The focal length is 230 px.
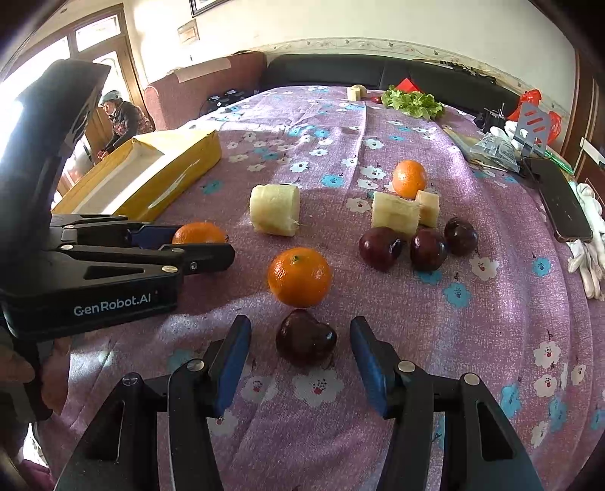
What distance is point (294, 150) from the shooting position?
258 mm

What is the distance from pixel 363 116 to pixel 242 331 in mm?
385

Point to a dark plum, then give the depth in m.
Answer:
(305, 337), 0.103 m

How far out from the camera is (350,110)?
1.180 feet

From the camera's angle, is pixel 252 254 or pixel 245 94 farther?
pixel 245 94

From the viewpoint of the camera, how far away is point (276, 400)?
0.10 meters

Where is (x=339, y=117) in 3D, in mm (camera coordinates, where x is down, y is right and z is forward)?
(-243, 69, 335)

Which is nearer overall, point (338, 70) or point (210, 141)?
point (210, 141)

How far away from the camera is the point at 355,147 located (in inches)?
9.76

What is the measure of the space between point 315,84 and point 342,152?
1353 mm

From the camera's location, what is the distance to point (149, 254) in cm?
9.4

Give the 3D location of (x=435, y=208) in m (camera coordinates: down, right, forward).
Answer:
(-0.038, 0.100, 0.146)

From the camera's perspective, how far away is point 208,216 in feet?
0.65

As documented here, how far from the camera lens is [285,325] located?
110 millimetres

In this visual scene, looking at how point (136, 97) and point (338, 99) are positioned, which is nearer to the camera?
point (338, 99)

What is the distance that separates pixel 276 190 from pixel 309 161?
0.339 ft

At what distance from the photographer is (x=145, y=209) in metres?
0.19
